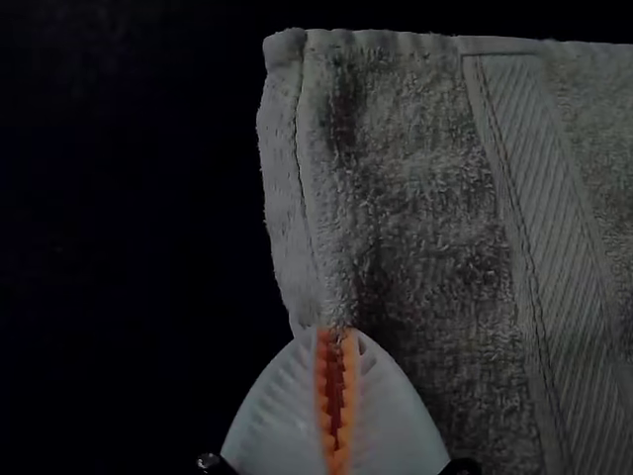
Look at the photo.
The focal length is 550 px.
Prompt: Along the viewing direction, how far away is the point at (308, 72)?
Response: I'd say 6 inches.

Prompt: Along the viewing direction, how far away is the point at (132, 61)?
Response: I'd say 7 inches.

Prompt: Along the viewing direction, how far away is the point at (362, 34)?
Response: I'd say 6 inches.

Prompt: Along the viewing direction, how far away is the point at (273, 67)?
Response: I'd say 6 inches.

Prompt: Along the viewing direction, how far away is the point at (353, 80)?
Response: I'd say 6 inches.

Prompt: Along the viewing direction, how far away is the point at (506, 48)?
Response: I'd say 6 inches.

